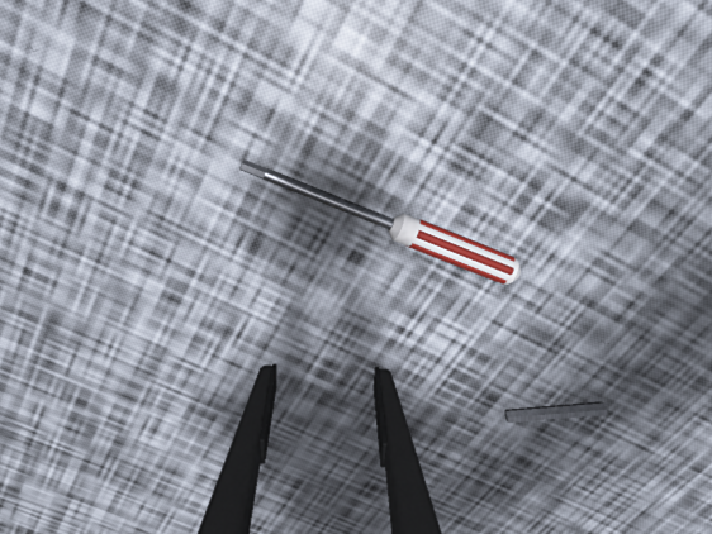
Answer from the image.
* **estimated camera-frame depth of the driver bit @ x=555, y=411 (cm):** 25
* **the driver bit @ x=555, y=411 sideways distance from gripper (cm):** 11 right
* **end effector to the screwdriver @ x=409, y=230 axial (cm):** 8
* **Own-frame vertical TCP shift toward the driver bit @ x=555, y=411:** down
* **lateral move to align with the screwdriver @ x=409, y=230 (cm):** 3 right
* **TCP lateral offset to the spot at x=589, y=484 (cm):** 14 right
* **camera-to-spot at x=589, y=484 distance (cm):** 28
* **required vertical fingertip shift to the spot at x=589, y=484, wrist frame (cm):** 15 down
